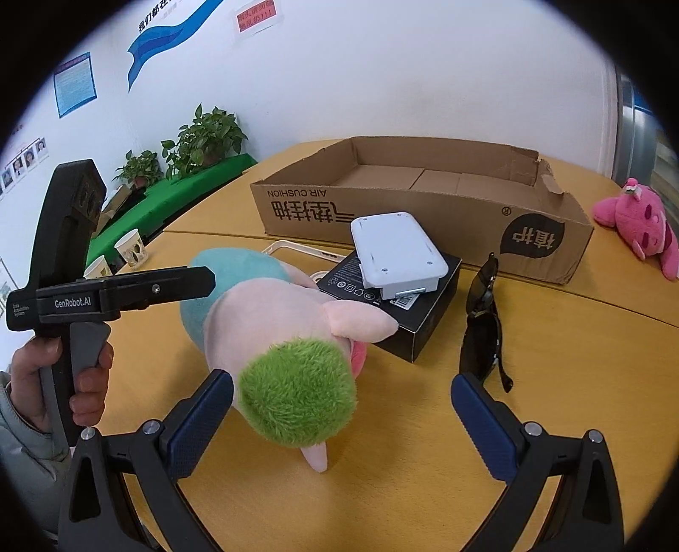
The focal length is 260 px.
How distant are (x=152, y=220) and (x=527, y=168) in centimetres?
126.7

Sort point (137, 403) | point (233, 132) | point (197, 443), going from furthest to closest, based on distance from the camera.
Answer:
point (233, 132) → point (137, 403) → point (197, 443)

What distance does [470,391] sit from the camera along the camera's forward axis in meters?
0.090

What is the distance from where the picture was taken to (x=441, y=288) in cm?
19.6

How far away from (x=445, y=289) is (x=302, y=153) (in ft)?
2.796

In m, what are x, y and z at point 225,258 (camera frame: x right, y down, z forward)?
(-0.087, -0.026, 0.180)

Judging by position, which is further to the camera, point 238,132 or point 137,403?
point 238,132

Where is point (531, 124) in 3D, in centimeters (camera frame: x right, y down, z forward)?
(67.5, -60.1, 59.3)

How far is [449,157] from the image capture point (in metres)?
0.471

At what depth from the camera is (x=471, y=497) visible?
0.116 m

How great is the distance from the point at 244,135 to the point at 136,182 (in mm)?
1337

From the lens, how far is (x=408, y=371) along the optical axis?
198 mm

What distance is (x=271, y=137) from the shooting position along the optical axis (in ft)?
3.647

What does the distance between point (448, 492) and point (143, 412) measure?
0.293m

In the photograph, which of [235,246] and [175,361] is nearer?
[175,361]

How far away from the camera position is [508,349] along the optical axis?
19.2cm

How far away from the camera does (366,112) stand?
2.821 feet
